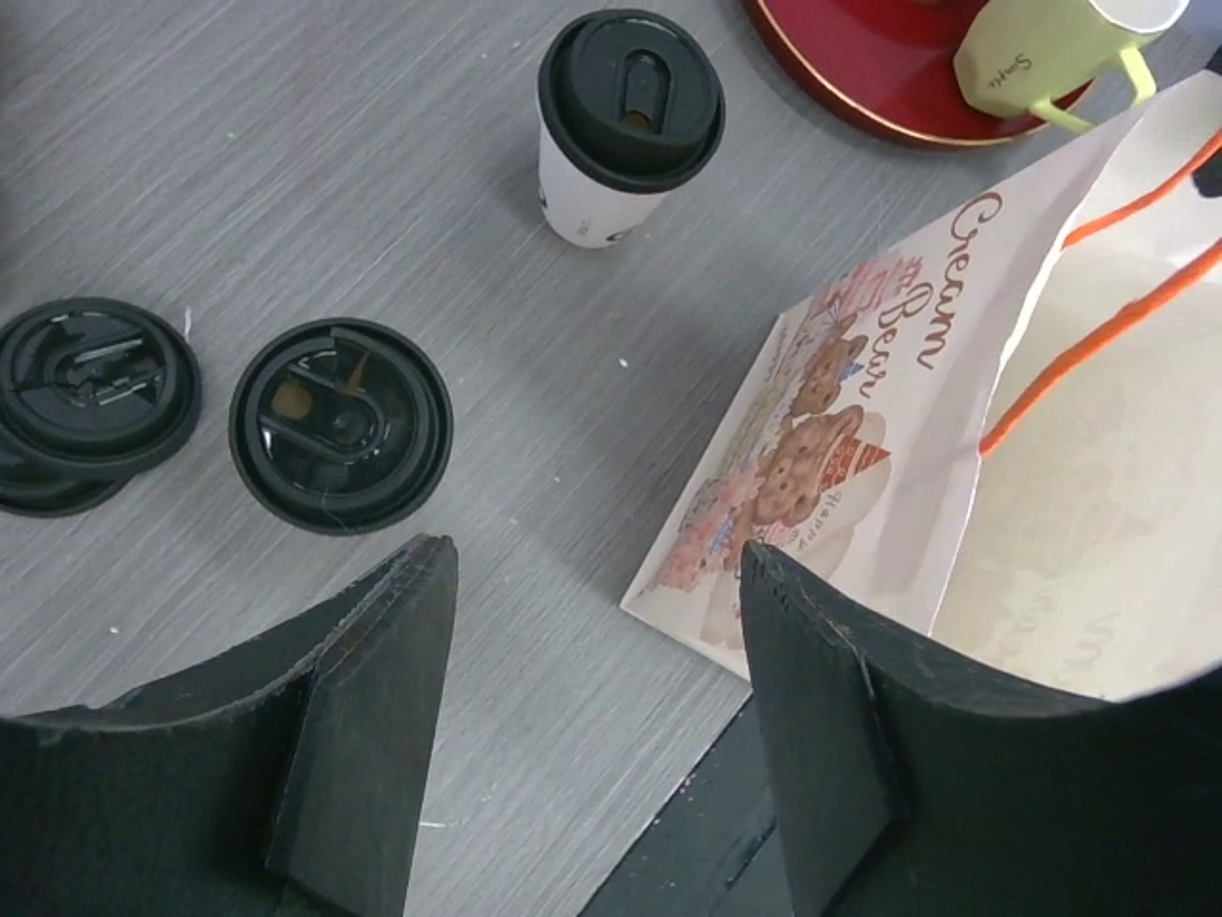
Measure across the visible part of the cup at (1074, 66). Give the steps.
Physical size ≈ 11.2 cm
Opposite edges: (955, 66), (1146, 66)
Size in the image = 1146 - 955 = 191 px
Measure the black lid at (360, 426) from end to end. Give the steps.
Physical size ≈ 8.6 cm
Opposite edges: (230, 426), (451, 426)
Size in the image = 451 - 230 = 221 px
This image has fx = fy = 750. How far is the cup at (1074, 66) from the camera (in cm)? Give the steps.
Distance = focal length * physical size / size in the image = 750 * 11.2 / 191 = 44.0 cm
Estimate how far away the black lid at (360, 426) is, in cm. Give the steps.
Distance = focal length * physical size / size in the image = 750 * 8.6 / 221 = 29.2 cm
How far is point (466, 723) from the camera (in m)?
0.411
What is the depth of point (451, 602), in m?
0.148
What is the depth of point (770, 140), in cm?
48.7
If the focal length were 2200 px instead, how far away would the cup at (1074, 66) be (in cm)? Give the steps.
Distance = focal length * physical size / size in the image = 2200 * 11.2 / 191 = 129.0 cm
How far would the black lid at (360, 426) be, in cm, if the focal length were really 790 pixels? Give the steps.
Distance = focal length * physical size / size in the image = 790 * 8.6 / 221 = 30.7 cm
